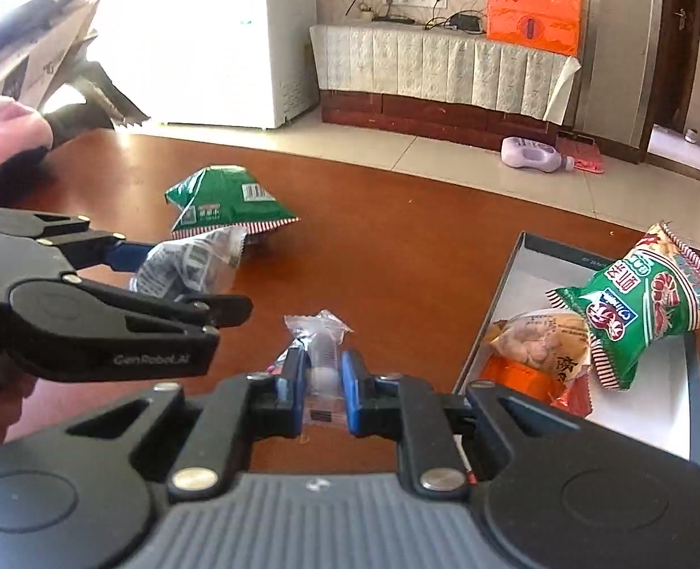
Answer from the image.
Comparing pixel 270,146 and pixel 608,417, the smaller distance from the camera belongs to pixel 608,417.
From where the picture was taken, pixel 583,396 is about 22.8 cm away.
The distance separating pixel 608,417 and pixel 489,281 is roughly 16.5 cm.
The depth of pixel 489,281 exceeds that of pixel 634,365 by 11.8 cm.
